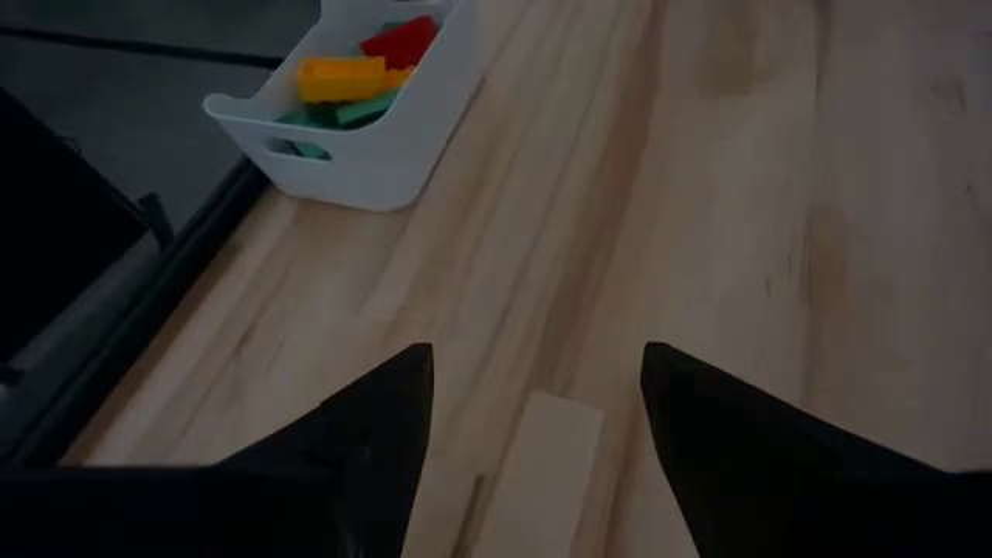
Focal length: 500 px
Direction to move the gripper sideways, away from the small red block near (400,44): right.
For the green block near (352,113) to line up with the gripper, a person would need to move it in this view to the right.
